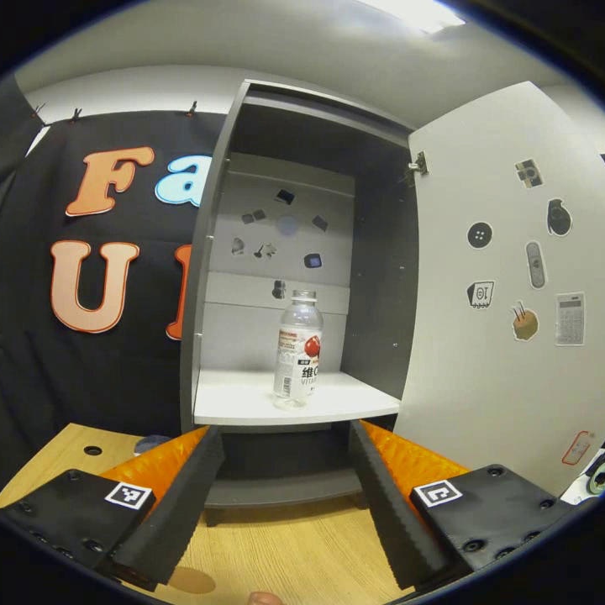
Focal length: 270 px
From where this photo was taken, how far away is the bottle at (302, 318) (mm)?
It's about 394 millimeters away.
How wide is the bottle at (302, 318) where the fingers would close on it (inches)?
2.4 inches or so.
